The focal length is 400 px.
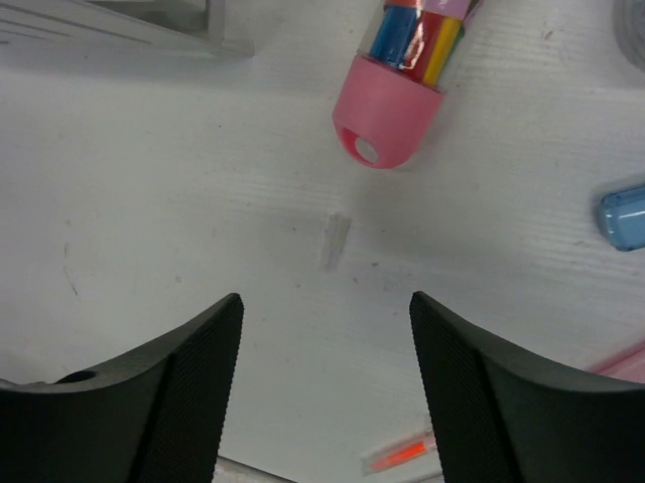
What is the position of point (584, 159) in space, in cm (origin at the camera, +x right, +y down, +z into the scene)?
(11.6, -4.0, 18.0)

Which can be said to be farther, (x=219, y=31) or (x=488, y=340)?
(x=219, y=31)

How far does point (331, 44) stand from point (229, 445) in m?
0.283

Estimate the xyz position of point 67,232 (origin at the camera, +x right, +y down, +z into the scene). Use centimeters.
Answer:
(-18.7, -1.0, 27.8)

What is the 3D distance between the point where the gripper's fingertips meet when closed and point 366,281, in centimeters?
8.1

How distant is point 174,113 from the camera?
22.7 centimetres

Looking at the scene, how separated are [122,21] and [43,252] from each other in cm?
22.5

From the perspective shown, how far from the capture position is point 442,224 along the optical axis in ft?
0.675

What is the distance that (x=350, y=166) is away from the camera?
8.25 inches

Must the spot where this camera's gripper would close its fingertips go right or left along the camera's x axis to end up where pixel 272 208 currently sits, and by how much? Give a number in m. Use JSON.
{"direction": "left", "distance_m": 0.032}

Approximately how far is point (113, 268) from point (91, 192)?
0.176ft

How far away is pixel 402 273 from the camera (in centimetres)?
22.0

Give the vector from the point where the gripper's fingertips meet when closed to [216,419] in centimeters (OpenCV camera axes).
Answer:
(-3.2, 3.2, -3.5)

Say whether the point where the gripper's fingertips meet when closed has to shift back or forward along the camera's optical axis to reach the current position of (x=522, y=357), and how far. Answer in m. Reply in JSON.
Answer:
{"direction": "back", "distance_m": 0.064}

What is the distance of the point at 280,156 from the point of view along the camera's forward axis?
0.218 m

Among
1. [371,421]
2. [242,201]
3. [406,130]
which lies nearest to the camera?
[406,130]

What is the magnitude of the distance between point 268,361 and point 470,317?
0.133 meters

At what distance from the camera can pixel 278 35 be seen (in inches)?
7.82

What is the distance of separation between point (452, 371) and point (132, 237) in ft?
0.766

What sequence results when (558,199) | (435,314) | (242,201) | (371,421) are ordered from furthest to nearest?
(371,421)
(242,201)
(558,199)
(435,314)

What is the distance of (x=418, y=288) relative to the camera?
8.68 inches

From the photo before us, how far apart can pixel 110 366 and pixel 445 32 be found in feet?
0.503

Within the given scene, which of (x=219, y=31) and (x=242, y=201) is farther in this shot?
(x=242, y=201)

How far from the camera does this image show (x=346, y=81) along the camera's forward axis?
167mm

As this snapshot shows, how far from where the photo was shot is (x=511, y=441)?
0.068 meters

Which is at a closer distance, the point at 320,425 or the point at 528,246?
the point at 528,246

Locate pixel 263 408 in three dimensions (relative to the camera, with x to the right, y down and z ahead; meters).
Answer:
(-0.047, 0.113, 0.279)
